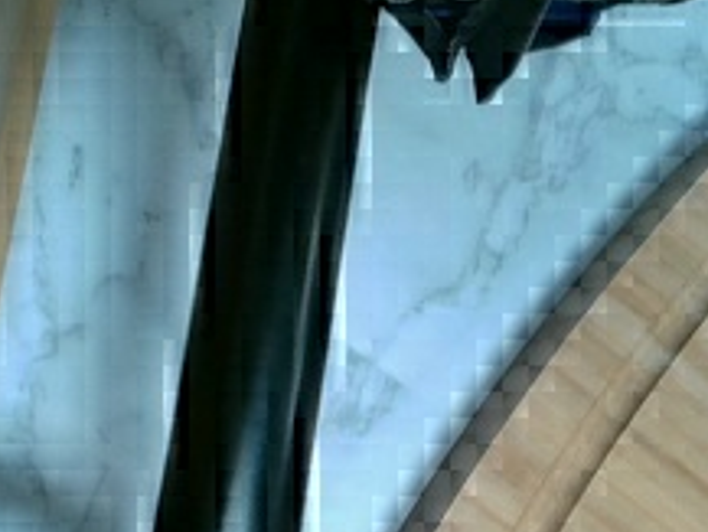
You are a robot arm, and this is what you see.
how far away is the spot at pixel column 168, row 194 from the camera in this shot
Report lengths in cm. 23.0
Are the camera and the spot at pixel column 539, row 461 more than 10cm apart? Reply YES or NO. YES.
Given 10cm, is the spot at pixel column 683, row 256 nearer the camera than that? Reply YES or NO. NO.
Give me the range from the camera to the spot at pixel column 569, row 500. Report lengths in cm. 23.3
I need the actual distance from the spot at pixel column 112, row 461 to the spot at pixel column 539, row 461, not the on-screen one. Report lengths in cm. 9.5
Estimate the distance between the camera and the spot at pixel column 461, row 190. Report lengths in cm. 25.3
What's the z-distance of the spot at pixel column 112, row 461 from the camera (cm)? 21.9
